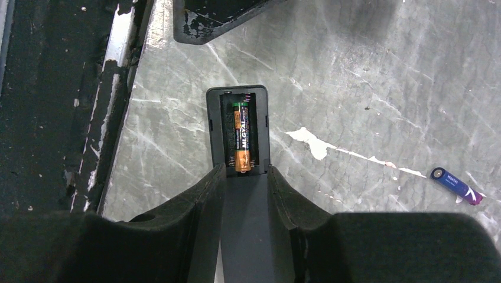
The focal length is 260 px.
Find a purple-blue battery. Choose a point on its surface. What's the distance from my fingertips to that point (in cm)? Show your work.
Where the fingertips would meet: at (245, 172), depth ~ 14.9 cm
Purple-blue battery: at (449, 181), depth ~ 18.6 cm
Forward = object depth - fingertip depth = 18.6 - 14.9 = 3.7 cm
Right of the fingertips ~ 14.9 cm
Down from the fingertips ~ 1.2 cm
Straight-line distance = sqrt(forward**2 + right**2 + down**2) = sqrt(3.7**2 + 14.9**2 + 1.2**2) = 15.4 cm
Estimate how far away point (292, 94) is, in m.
0.169
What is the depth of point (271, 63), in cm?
16.3
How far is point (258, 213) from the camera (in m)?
0.172
